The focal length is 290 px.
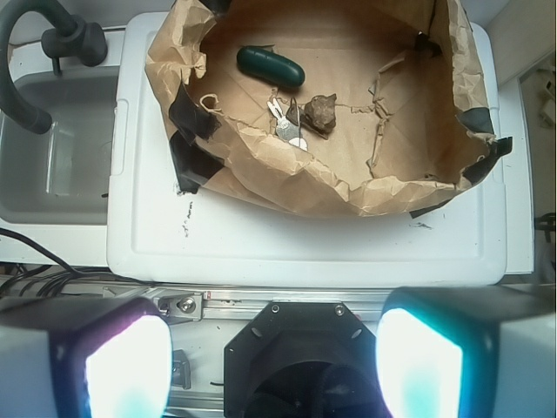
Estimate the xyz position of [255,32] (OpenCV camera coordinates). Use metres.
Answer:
(-0.010, -0.196, 0.304)

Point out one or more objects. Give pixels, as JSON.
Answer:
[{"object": "pickle", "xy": [271, 67]}, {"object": "grey sink", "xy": [52, 147]}, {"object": "basin", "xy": [65, 161]}, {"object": "chunk", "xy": [319, 113]}]

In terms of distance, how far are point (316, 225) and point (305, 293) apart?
0.07 meters

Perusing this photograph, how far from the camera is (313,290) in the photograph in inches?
12.03

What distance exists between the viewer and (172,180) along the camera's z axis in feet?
1.02

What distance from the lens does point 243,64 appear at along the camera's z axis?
295 mm

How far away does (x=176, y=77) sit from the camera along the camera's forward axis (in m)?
0.20

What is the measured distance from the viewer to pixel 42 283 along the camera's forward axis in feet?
1.08

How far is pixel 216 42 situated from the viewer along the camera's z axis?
30.4 cm

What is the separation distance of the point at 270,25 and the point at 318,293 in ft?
0.96

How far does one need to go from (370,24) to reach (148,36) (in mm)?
250

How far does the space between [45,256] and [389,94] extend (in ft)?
1.43

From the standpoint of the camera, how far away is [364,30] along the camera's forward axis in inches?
11.55

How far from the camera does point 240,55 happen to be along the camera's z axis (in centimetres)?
29.2

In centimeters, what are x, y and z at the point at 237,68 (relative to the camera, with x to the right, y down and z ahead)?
(-2.9, -15.5, 30.3)
